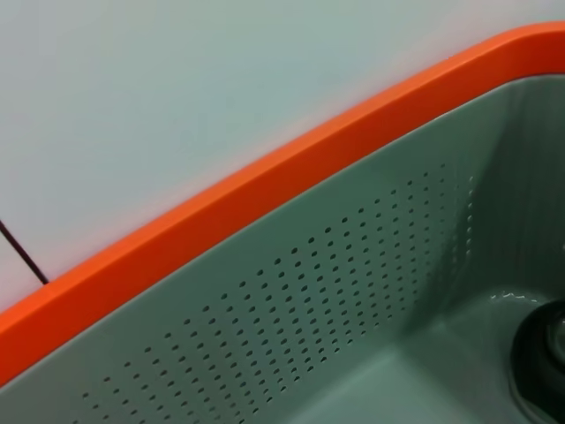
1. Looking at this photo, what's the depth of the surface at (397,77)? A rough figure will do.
24 cm
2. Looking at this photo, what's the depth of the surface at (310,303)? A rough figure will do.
29 cm
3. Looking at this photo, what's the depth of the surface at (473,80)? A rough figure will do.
25 cm
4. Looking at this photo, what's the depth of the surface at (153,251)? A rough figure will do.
21 cm
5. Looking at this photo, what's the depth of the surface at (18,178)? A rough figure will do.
19 cm
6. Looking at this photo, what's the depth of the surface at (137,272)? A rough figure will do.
21 cm
